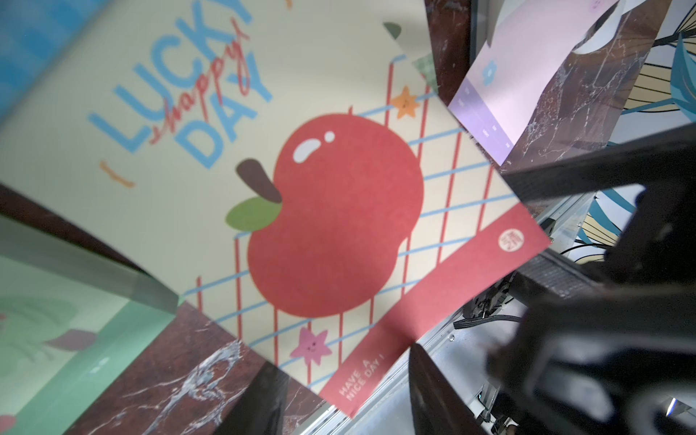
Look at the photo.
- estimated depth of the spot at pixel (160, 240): 6.6 centimetres
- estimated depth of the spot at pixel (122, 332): 8.6 centimetres
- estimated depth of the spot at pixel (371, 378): 8.7 centimetres
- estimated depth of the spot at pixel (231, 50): 6.1 centimetres
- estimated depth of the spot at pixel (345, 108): 6.7 centimetres
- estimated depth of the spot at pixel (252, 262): 7.2 centimetres
